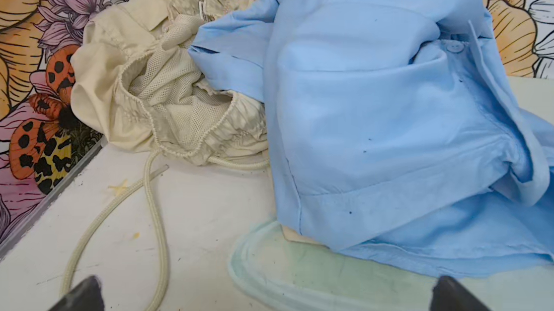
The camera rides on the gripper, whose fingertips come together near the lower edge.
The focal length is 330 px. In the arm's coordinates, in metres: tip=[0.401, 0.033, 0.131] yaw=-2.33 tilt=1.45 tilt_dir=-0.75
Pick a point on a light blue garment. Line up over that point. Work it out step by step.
Light blue garment: at (396, 130)
Spot straight below the gripper: below the image
Gap right in the image ≈ 0.080 m
Gap up in the image ≈ 0.120 m
Image right, in the arm's axes = (cos(yaw), sin(yaw)) = (cos(-2.33), sin(-2.33)) = (-0.688, -0.725)
Image up, in the arm's axes = (-sin(yaw), cos(yaw)) = (0.725, -0.688)
Move = gap right · image right + gap up · image up = 0.080 · (-0.688, -0.725) + 0.120 · (0.725, -0.688) = (0.032, -0.141) m
Goal = tip + move = (0.401, 0.033) + (0.032, -0.141) = (0.433, -0.108) m
Distance to move = √(0.032² + (-0.141)²) = 0.145 m
Lined up to begin with (within 0.02 m)? 0.145 ≥ 0.02, so no
